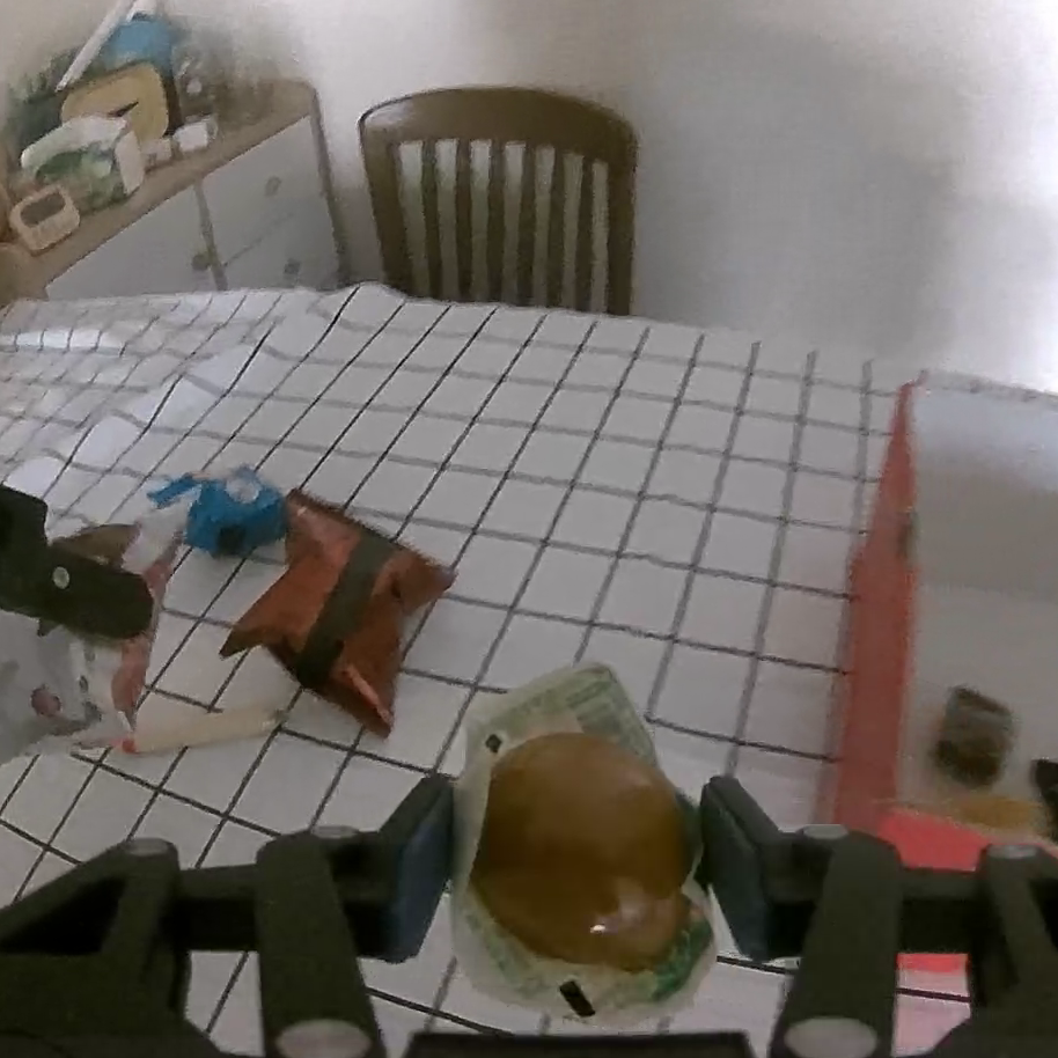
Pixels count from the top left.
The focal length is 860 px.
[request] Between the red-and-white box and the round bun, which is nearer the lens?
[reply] The round bun
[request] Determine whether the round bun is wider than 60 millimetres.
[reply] No
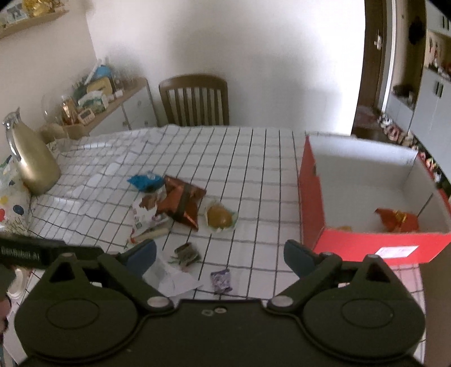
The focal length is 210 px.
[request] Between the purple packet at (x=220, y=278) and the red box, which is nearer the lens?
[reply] The purple packet
